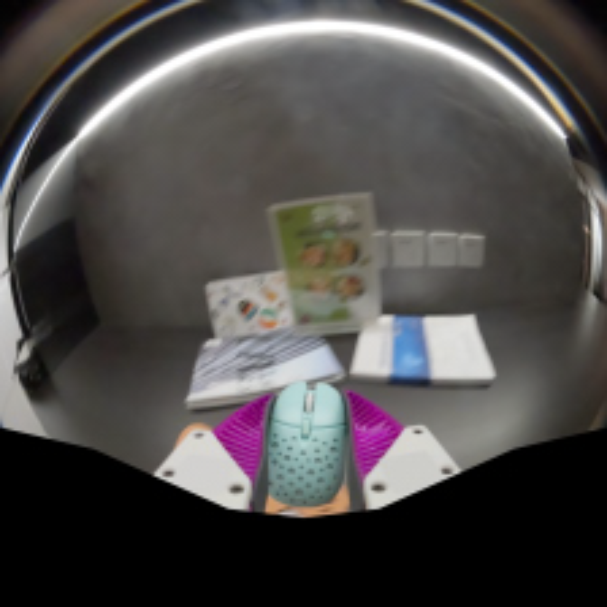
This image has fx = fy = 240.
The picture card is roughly 0.196m across.
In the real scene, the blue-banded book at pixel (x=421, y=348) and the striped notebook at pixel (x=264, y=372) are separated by 0.330m, point to point.
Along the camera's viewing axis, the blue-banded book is 0.450m out.
